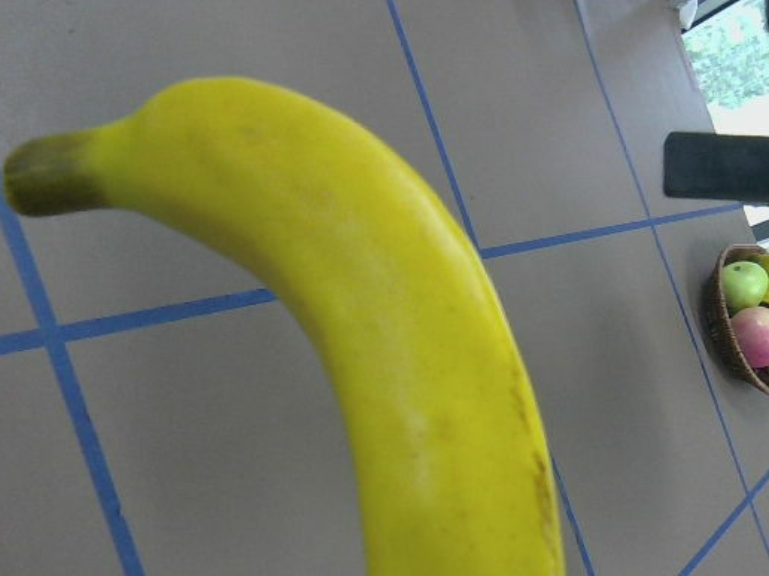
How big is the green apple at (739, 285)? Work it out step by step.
Actual size ≈ 6.6 cm
Edges: (722, 291), (768, 277)
Apparent size = √((768 - 722)² + (291 - 277)²) = 48 px
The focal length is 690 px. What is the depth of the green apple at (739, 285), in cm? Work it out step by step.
Depth = focal length · actual size / apparent size = 690 · 6.6 / 48 = 94.9 cm
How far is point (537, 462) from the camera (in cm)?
12.4
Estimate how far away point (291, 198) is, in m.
0.14
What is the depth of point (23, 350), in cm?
36.4
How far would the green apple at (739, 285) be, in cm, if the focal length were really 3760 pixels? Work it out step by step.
Depth = focal length · actual size / apparent size = 3760 · 6.6 / 48 = 517.0 cm
